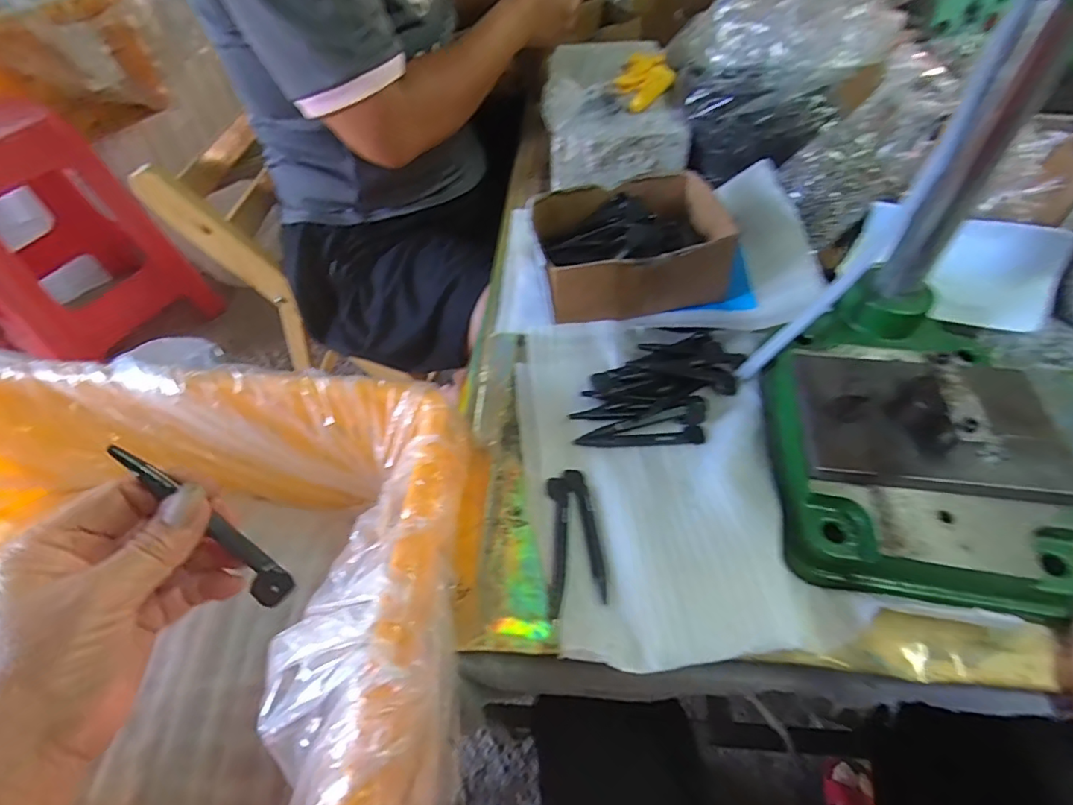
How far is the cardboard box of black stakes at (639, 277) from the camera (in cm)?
49.2
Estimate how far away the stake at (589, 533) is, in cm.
35.6
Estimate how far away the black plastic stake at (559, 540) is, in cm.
35.2
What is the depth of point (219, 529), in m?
0.236
